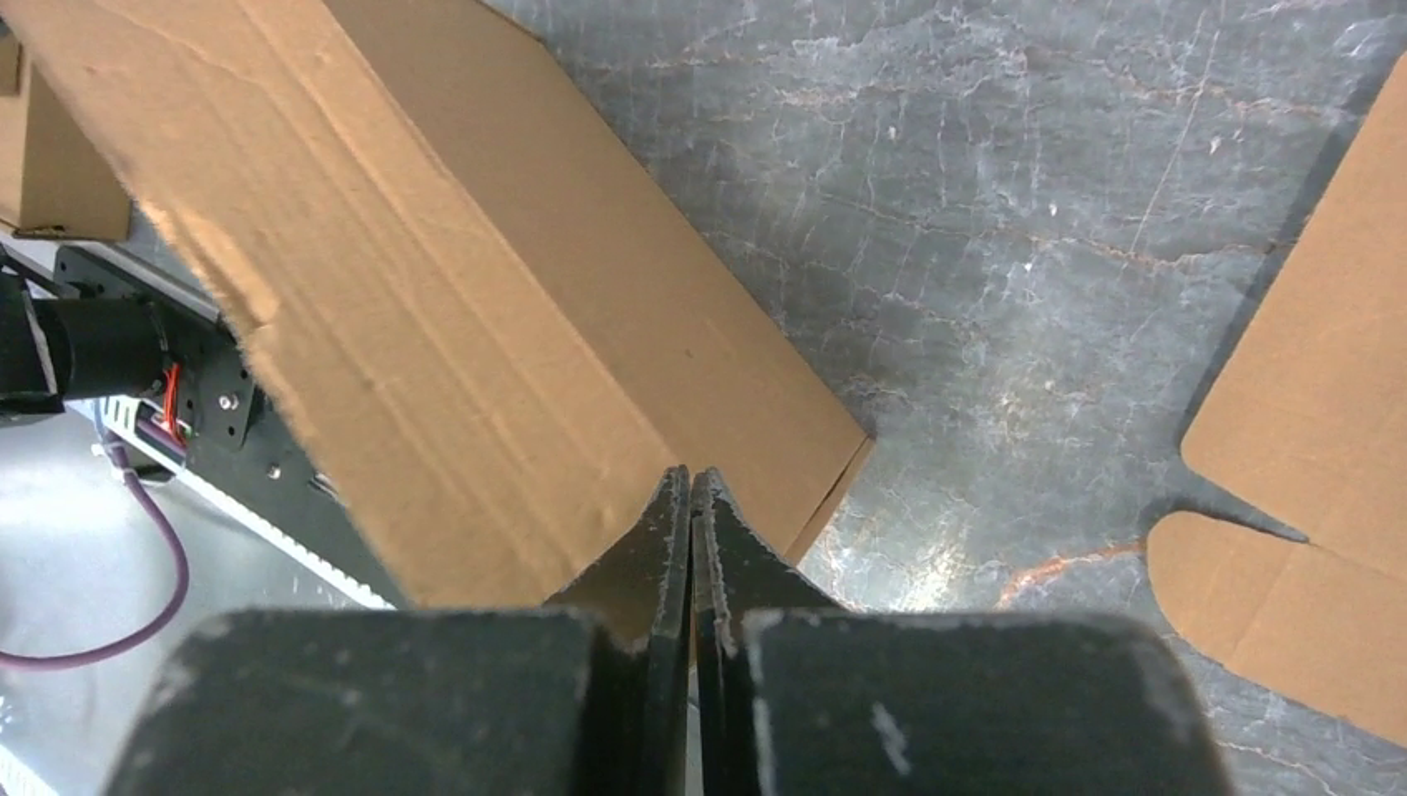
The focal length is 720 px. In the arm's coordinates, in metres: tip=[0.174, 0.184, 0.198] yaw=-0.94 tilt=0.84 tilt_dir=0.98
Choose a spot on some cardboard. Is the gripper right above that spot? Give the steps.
Cardboard: at (515, 349)
Where the gripper would land: (845, 393)
Offset right in the image ~ -0.045 m
Offset up in the image ~ 0.027 m
Image right, in the arm's axes = (cos(yaw), sin(yaw)) = (cos(-0.94), sin(-0.94)) = (0.590, -0.808)
Image up, in the arm's axes = (-sin(yaw), cos(yaw)) = (0.808, 0.590)
Move = offset right * image right + offset up * image up = -0.045 * (0.590, -0.808) + 0.027 * (0.808, 0.590) = (-0.005, 0.052) m
New position = tip + move = (0.174, 0.184) + (-0.005, 0.052) = (0.169, 0.236) m
Distance to move = sqrt((-0.005)**2 + 0.052**2) = 0.052 m
Lined up (within 0.02 m)? 0.052 >= 0.02, so no
